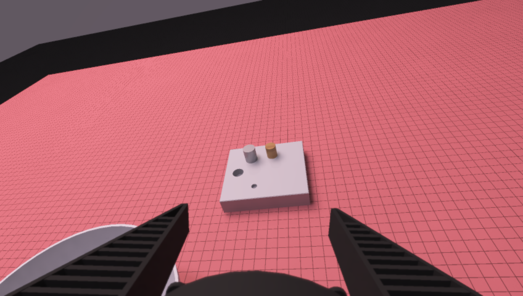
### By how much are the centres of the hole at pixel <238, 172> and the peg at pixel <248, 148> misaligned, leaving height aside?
2.2 centimetres

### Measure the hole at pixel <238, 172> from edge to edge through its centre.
1.1 centimetres

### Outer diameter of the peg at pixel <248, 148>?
1.3 centimetres

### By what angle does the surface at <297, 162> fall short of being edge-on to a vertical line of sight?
90°

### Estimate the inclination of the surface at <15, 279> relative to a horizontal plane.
81°

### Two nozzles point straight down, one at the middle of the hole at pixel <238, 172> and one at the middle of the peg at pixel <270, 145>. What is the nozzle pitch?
4.0 centimetres

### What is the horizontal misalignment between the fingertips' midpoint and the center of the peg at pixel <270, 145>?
13.6 centimetres

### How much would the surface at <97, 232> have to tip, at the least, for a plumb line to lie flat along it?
10°

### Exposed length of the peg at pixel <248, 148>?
1.5 centimetres

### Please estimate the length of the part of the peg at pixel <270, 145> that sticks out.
1.3 centimetres

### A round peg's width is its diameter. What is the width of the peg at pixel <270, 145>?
1.1 centimetres

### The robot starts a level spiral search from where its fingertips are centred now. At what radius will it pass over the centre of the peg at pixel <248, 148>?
13.7 centimetres

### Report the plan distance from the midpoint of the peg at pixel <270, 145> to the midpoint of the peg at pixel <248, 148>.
2.2 centimetres

